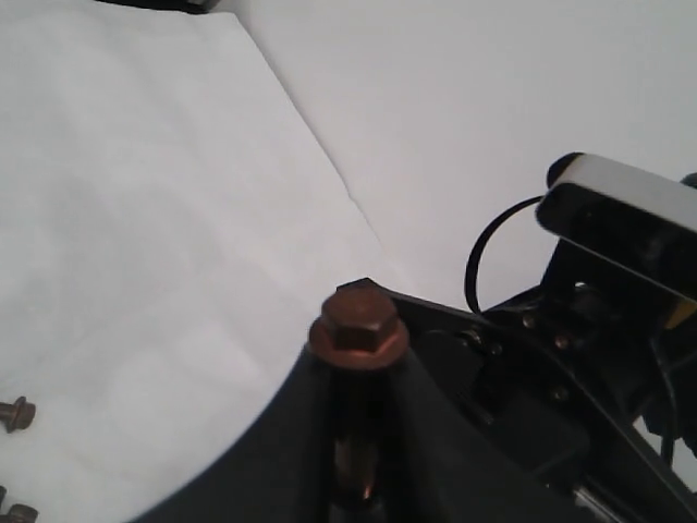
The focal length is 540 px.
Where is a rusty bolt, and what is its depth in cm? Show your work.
Position in the image: (359, 332)
Edges: (310, 328), (405, 328)
Apparent span = 405 − 310 = 95 px
Physical span ≈ 1.9 cm
Distance from the camera = focal length × physical span ÷ apparent span = 540 × 1.9 ÷ 95 = 10.8 cm
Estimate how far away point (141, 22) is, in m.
0.590
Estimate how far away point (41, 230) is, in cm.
38.3
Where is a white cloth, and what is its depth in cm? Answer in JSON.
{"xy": [182, 226], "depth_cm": 49.1}
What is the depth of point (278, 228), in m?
0.603
